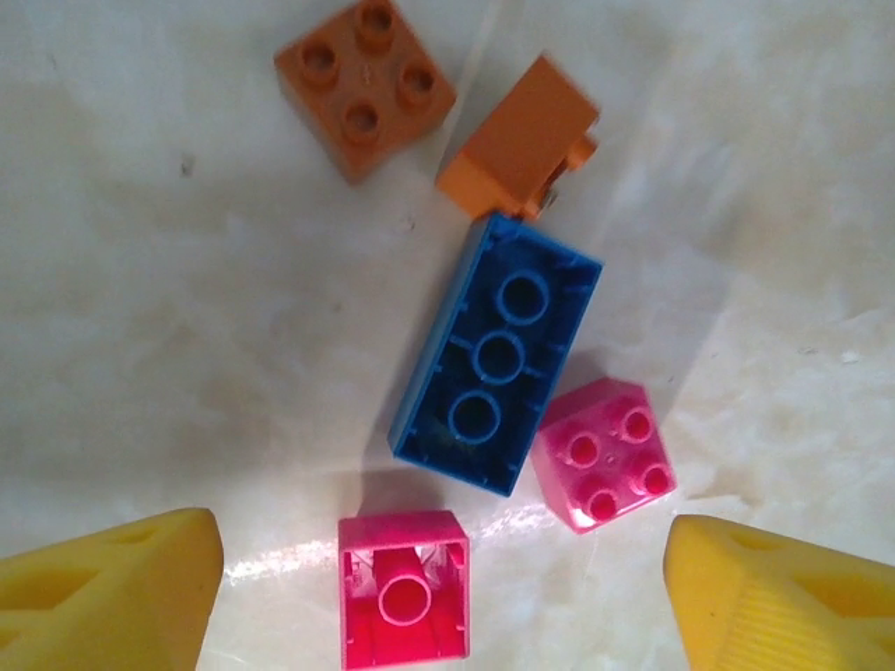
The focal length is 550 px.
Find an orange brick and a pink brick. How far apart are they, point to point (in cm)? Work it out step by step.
Orange brick: pixel (364, 84), depth ≈ 12.7 cm
Pink brick: pixel (604, 455), depth ≈ 14.6 cm
Gap across the image ≈ 10.9 cm
Depth gap = 14.6 - 12.7 = 1.9 cm
Straight-line distance = √(gap across the image² + depth gap²) = √(10.9² + 1.9²) = 11.1 cm
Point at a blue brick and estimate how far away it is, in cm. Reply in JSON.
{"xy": [497, 357], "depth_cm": 14.1}
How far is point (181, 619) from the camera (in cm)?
8.1
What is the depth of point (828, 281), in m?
0.177
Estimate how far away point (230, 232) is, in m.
0.143
